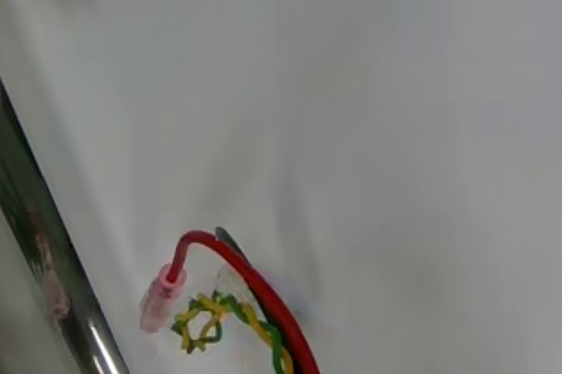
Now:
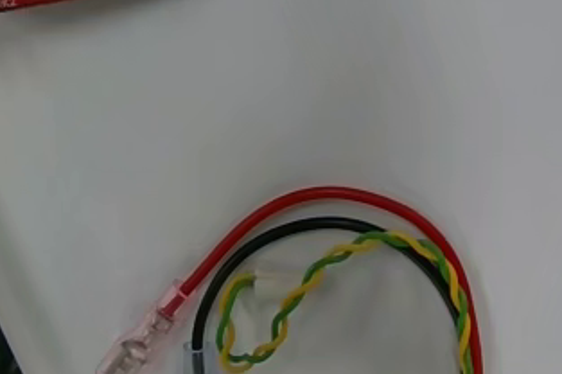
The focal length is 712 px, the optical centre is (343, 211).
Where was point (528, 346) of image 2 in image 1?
[513, 256]
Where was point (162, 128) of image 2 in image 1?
[196, 58]
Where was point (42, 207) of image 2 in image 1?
[99, 127]
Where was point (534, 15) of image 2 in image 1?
out of view
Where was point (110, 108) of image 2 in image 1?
[154, 41]
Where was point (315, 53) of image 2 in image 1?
out of view
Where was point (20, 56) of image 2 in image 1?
out of view
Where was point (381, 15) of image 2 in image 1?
out of view
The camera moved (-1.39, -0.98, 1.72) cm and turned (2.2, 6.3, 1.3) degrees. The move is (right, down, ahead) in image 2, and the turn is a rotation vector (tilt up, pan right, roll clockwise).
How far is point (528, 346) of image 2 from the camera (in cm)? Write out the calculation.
Match in image 1: (513, 256)
Lens distortion: small
Without the rotation = (513, 256) rotated by (-2.2, -6.3, -1.3) degrees = (434, 279)
Disparity in x = 434 − 528 = -94 px
Pixels from centre = 434 − 343 = 91 px
Depth = (focal length × move right − pixels from centre × move ahead) ÷ disparity = (712 × (-1.39) − 91 × 1.72) ÷ (-94) = (-989.68 − 156.52) ÷ (-94) = -1146.2 ÷ (-94) = 12.2 cm
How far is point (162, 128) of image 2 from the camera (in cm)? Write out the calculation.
Match in image 1: (196, 58)
Lens distortion: small
Without the rotation = (196, 58) rotated by (-2.2, -6.3, -1.3) degrees = (110, 87)
Disparity in x = 110 − 162 = -52 px
Pixels from centre = 110 − 343 = -233 px
Depth = (focal length × move right − pixels from centre × move ahead) ÷ disparity = (712 × (-1.39) − (-233) × 1.72) ÷ (-52) = (-989.68 − (-400.76)) ÷ (-52) = -588.92 ÷ (-52) = 11.3 cm
